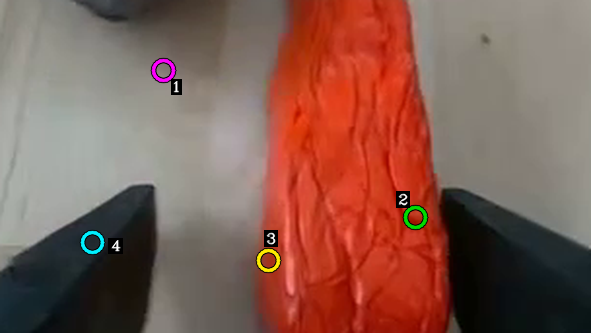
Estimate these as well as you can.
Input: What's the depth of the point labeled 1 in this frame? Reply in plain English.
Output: It's about 119 mm away.
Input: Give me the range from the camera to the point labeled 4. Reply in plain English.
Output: About 81 mm from the camera.
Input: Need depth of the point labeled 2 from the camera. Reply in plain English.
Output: Around 93 mm.
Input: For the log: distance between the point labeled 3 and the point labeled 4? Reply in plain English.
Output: Looks like 27 mm.
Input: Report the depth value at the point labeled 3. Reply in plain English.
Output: Its depth is about 96 mm.
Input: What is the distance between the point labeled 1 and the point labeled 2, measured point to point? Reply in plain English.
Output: Close to 56 mm.
